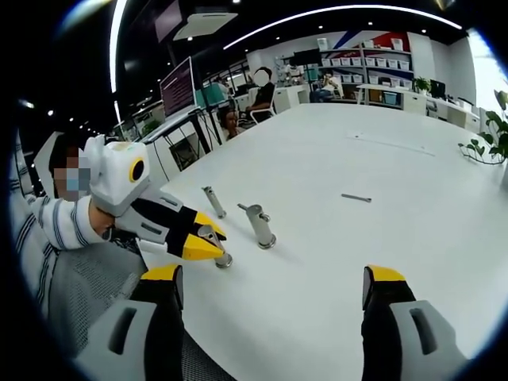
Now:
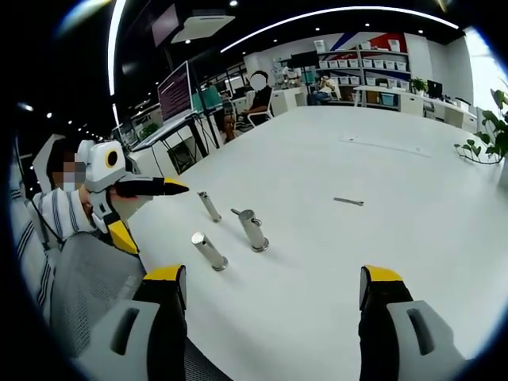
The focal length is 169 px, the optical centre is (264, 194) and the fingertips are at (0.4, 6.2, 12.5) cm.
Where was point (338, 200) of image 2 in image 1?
[345, 196]
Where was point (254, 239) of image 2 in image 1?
[261, 235]
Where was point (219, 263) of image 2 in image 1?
[223, 260]
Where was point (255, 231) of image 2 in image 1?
[263, 227]
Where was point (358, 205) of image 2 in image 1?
[365, 201]
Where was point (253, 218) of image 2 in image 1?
[261, 214]
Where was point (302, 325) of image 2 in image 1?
[308, 324]
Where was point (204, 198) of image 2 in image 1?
[209, 193]
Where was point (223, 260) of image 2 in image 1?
[227, 257]
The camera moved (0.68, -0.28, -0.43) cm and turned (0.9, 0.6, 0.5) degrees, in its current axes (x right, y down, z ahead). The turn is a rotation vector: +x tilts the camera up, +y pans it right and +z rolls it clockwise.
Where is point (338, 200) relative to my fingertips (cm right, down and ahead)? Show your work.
Same point in image 1: (345, 196)
Lens distortion: small
Corrected for the turn = (345, 196) rotated by (-0.9, -0.6, -0.5) degrees = (343, 198)
Parallax in x = 343 - 338 = 5 px, too small to triangulate
Depth ≈ 26.7 cm
Right of the camera ≈ 12.6 cm
Down from the camera ≈ 1.1 cm
From the fingertips = (right, down, depth) - fingertips = (12.6, 1.1, 26.7) - (0.4, 6.2, 12.5) = (12.2, -5.1, 14.2) cm
Between the fingers? no
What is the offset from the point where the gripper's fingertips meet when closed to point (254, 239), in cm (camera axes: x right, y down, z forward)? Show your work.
Same point in image 1: (261, 235)
Lens distortion: small
Corrected for the turn = (261, 235) rotated by (-0.9, -0.6, -0.5) degrees = (260, 238)
Parallax in x = 260 - 254 = 6 px, too small to triangulate
Depth ≈ 21.5 cm
Right of the camera ≈ -1.4 cm
Down from the camera ≈ 5.9 cm
From the fingertips = (right, down, depth) - fingertips = (-1.4, 5.9, 21.5) - (0.4, 6.2, 12.5) = (-1.8, -0.3, 9.0) cm
Between the fingers? no
